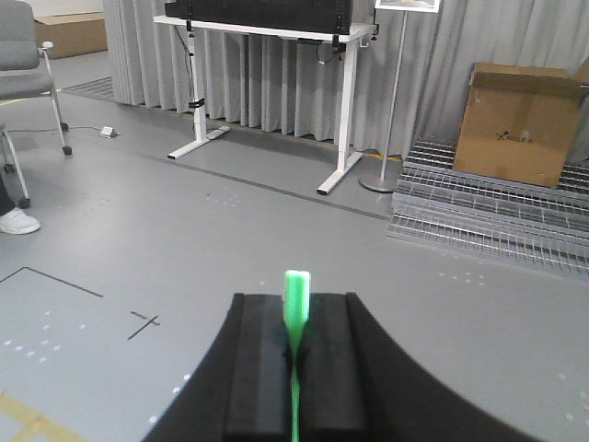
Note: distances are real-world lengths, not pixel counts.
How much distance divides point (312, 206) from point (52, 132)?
204.8 centimetres

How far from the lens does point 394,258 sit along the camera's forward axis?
78.80 inches

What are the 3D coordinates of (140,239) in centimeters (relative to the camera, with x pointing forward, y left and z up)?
(205.4, 69.1, -15.2)

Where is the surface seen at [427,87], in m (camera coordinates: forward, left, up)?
(2.788, -0.819, 0.731)

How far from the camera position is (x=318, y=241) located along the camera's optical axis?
2.095 m

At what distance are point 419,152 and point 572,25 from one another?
1.017 metres

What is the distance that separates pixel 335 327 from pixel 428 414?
35 millimetres

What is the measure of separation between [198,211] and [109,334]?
87.8 centimetres

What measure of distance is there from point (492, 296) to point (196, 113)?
211.3cm

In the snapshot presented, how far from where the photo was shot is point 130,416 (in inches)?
50.17

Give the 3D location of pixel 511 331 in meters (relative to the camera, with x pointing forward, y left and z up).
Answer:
(1.634, -0.777, -0.446)

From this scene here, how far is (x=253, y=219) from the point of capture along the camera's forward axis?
225.4 centimetres

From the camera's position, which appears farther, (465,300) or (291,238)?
(291,238)

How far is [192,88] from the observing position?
116.10 inches

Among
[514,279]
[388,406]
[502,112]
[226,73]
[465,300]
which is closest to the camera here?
[388,406]

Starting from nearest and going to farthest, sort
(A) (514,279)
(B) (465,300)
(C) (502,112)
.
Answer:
(B) (465,300) → (A) (514,279) → (C) (502,112)

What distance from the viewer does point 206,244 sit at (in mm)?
2043

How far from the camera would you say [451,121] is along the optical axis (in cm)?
288.4

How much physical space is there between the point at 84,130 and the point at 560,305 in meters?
3.094

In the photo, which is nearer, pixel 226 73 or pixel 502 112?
pixel 502 112

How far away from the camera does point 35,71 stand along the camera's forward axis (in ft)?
9.272

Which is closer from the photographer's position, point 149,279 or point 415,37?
point 149,279

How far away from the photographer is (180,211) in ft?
7.549
